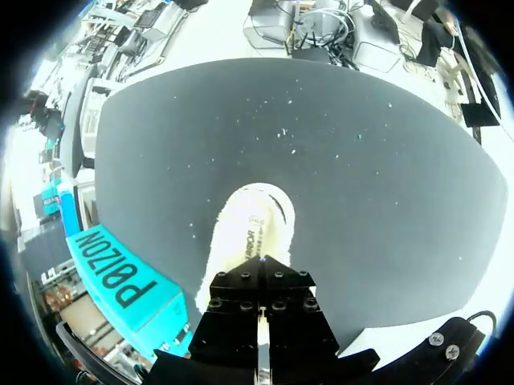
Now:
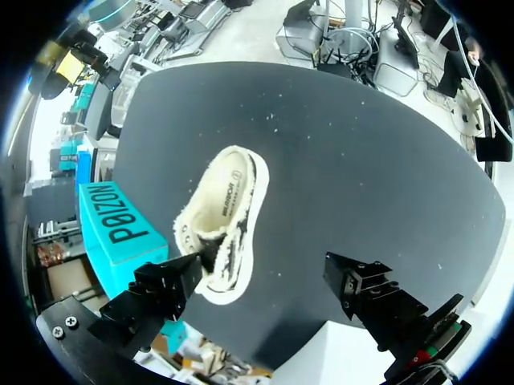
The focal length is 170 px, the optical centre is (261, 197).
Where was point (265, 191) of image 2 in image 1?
[292, 230]
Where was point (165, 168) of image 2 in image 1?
[156, 210]
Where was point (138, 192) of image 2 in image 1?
[131, 237]
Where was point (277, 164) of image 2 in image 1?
[301, 195]
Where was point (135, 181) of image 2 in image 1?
[124, 225]
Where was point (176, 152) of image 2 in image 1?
[163, 191]
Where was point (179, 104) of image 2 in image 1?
[153, 128]
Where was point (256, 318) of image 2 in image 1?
hidden
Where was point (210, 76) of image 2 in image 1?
[186, 86]
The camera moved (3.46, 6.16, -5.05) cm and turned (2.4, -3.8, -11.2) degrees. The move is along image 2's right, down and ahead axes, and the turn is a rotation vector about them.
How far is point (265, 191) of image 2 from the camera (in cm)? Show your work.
Same point in image 1: (292, 230)
Lens distortion: small
Corrected for the turn = (292, 230) rotated by (-2.4, 3.8, 11.2) degrees = (296, 245)
Disparity in y = 245 - 191 = 54 px
Pixels from centre = 245 - 197 = 48 px
Depth = (focal length * move down - pixels from centre * move ahead) / disparity = (170 * 6.16 - 48 * (-5.05)) / 54 = (1047.2 - (-242.4)) / 54 = 1289.6 / 54 = 23.9 cm
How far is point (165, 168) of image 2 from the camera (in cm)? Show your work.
Same point in image 1: (156, 210)
Lens distortion: too large to triangulate
Depth ~ 32.2 cm
